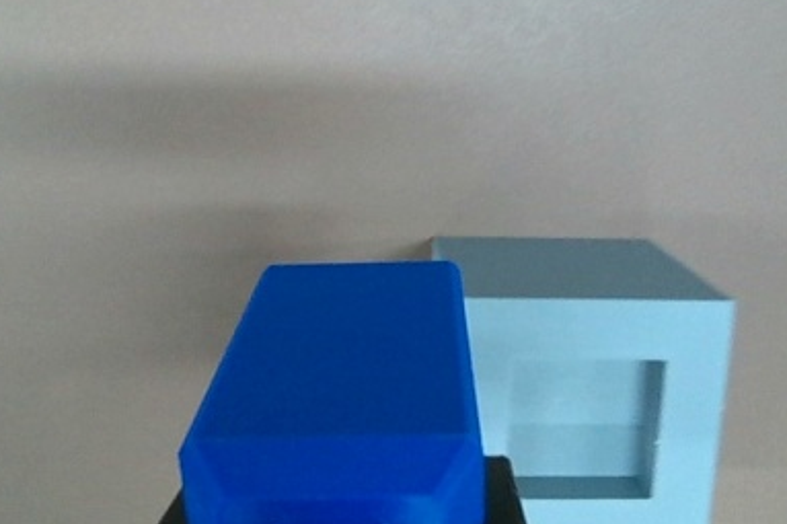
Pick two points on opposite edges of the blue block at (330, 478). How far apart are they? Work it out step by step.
Real size: about 4.5 cm
Opposite edges: (184, 482), (484, 475)
Size in pixels = sqrt((484 - 184)^2 + (482 - 475)^2) = 300 px
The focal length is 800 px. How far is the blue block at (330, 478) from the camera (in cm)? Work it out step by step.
Depth = focal length * real size / size in pixels = 800 * 4.5 / 300 = 12.0 cm
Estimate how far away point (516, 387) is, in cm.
26.4
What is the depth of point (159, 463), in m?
0.339
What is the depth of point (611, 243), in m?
0.321
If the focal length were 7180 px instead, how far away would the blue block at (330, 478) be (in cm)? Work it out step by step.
Depth = focal length * real size / size in pixels = 7180 * 4.5 / 300 = 107.7 cm
